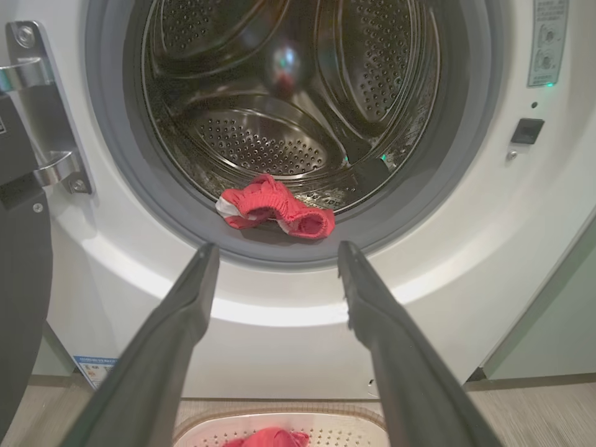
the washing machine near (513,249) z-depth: 32.5 cm
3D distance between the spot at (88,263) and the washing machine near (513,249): 45.0 cm
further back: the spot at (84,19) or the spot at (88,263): the spot at (88,263)
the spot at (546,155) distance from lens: 27.7 cm
